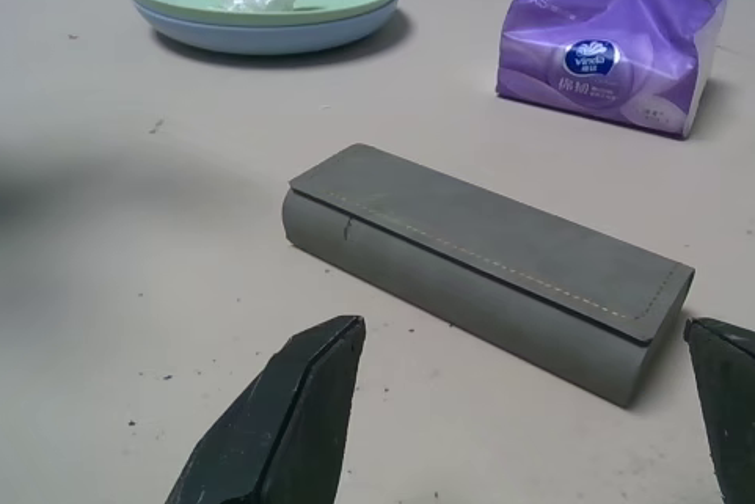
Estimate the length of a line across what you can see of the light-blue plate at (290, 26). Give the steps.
Real size ≈ 14.7 cm
Opposite edges: (158, 30), (384, 24)
Apparent size = sqrt((384 - 158)^2 + (30 - 24)^2) = 226 px
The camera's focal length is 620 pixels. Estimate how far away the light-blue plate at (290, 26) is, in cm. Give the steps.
Depth = focal length * real size / apparent size = 620 * 14.7 / 226 = 40.3 cm
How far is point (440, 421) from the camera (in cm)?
18.7
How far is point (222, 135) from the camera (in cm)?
31.9
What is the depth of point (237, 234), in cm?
25.4
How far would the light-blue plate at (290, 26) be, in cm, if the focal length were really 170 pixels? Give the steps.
Depth = focal length * real size / apparent size = 170 * 14.7 / 226 = 11.1 cm
